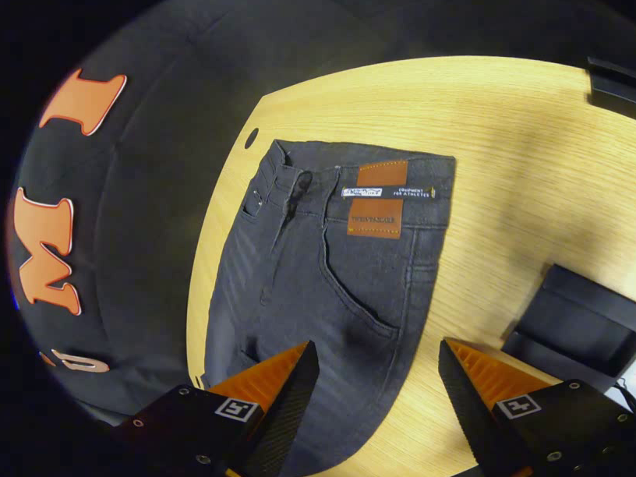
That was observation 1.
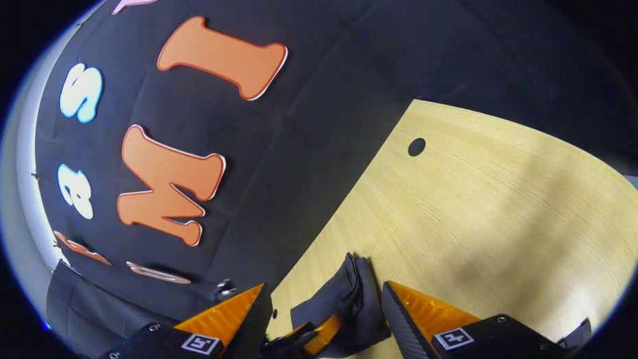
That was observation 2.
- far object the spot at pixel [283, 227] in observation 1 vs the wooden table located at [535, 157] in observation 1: The spot at pixel [283, 227] in observation 1.
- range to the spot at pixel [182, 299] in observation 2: 77 centimetres.
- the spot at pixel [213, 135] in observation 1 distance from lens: 56 centimetres.
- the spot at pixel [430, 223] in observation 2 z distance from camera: 34 centimetres.
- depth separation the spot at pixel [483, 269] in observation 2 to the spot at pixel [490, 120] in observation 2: 8 centimetres.
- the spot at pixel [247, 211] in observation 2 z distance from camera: 59 centimetres.
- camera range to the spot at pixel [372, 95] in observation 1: 21 centimetres.
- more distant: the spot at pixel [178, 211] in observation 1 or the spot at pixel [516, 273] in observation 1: The spot at pixel [178, 211] in observation 1.
